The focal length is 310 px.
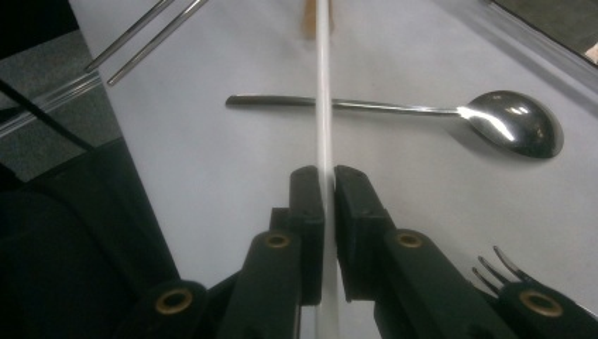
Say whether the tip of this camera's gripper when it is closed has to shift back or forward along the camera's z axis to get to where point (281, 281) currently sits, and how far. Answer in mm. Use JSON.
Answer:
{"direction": "back", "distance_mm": 57}

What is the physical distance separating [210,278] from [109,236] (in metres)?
0.11

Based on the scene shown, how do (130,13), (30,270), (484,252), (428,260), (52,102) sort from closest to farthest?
(428,260) < (484,252) < (30,270) < (130,13) < (52,102)

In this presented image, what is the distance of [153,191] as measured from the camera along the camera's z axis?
0.17 metres

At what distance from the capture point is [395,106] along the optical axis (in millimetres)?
169

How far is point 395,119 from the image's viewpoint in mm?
171

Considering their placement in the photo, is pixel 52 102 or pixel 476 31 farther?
pixel 52 102

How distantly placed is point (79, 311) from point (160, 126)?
11.6cm

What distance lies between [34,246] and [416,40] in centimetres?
27.9

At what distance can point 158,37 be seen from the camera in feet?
0.72

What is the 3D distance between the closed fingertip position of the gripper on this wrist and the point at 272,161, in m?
0.06

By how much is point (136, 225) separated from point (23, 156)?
3.564ft

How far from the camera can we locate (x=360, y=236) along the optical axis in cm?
7.4

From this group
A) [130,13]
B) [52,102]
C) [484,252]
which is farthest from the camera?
[52,102]

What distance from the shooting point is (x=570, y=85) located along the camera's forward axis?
0.17m

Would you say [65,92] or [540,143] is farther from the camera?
[65,92]

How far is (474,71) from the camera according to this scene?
0.586ft

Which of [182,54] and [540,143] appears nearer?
[540,143]

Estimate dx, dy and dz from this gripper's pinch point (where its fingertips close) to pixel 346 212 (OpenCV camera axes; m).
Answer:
(0.004, 0.005, -0.032)

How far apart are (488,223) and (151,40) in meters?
0.24

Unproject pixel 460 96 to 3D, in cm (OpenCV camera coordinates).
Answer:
(9.1, -4.1, 17.2)

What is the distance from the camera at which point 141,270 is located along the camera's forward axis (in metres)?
0.20

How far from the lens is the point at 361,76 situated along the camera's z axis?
0.610 feet

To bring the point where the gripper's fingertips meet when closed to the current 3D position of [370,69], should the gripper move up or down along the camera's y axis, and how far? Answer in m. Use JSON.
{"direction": "up", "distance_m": 0.068}

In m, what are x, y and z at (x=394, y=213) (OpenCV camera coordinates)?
(0.046, 0.021, 0.148)

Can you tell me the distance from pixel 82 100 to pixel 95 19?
1.02 metres

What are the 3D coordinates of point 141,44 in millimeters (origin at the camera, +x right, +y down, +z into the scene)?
(-114, -91, 221)
